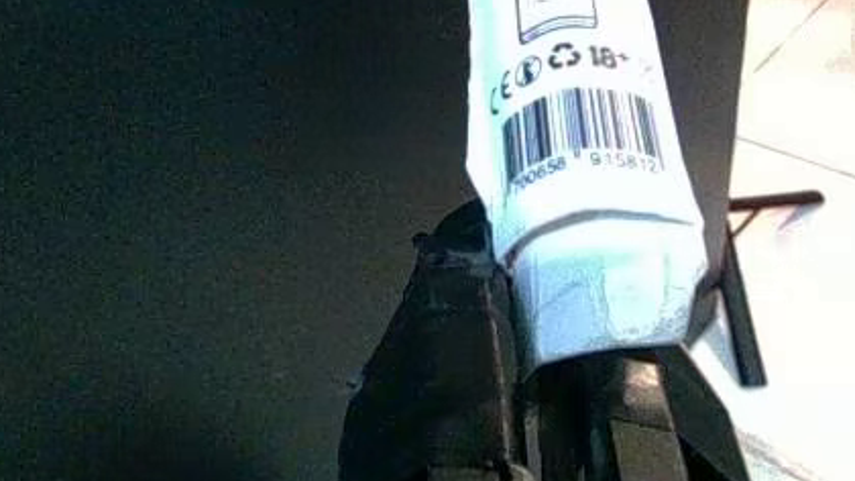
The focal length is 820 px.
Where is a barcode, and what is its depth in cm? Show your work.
Location: (575, 119)
Edge pixels: (504, 140), (653, 120)
Span in the image = sqrt((653 - 504)^2 + (140 - 120)^2) = 150 px
True span ≈ 1.5 cm
Depth = focal length * true span / span in the image = 820 * 1.5 / 150 = 8.2 cm
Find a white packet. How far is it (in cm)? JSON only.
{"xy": [579, 174], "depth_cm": 7.8}
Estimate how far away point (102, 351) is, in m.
0.345
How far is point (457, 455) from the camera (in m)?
0.063
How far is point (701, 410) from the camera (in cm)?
6.9
